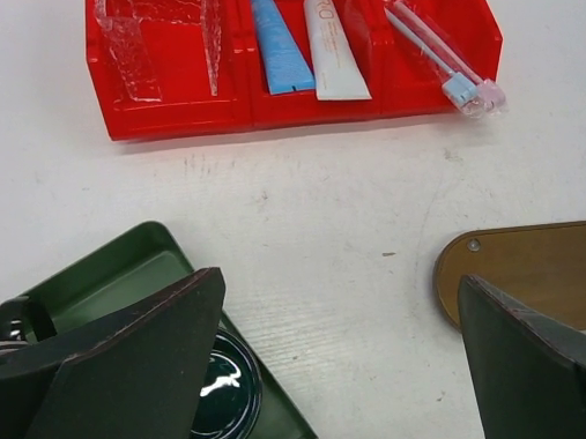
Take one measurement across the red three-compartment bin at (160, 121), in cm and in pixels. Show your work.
True size: about 36.2 cm
Edge pixels: (86, 44), (502, 44)
Apparent size = 502 - 86 = 416 px
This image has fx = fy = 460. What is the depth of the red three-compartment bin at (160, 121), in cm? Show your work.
Depth = focal length * true size / apparent size = 460 * 36.2 / 416 = 40.0 cm
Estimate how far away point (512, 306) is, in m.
0.11
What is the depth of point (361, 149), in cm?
45.1
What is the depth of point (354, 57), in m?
0.44
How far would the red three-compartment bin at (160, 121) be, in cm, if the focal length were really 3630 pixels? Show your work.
Depth = focal length * true size / apparent size = 3630 * 36.2 / 416 = 315.9 cm
